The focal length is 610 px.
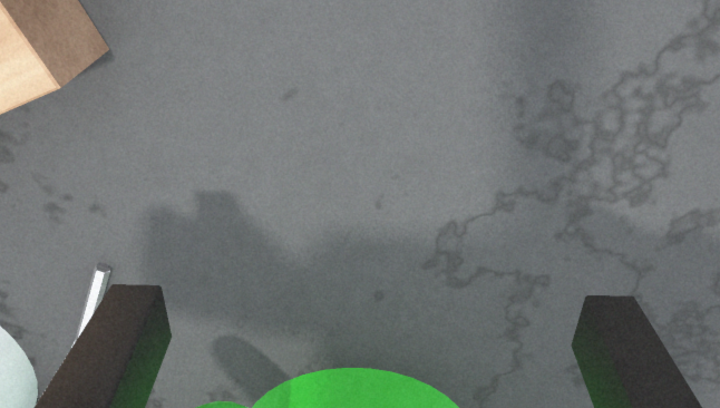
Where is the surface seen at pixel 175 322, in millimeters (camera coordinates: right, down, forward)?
(-54, 35, 180)

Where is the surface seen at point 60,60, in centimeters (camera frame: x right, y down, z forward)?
(-5.8, -2.8, 12.0)

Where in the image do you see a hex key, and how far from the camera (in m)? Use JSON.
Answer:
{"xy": [94, 294], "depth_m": 0.171}

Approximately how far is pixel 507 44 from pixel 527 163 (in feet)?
0.099

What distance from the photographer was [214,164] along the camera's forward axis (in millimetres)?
152

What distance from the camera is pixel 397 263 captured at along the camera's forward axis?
0.544 feet

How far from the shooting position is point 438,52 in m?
0.136

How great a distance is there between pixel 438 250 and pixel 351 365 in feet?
0.163

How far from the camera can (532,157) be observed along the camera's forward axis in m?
0.148

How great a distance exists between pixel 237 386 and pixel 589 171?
0.123 metres

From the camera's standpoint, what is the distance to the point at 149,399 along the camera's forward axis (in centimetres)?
19.8

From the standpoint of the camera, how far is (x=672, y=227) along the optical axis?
15.6 cm

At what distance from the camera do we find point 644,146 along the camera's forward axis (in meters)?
0.145

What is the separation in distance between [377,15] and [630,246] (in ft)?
0.293

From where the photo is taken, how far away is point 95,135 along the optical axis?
15.0 cm
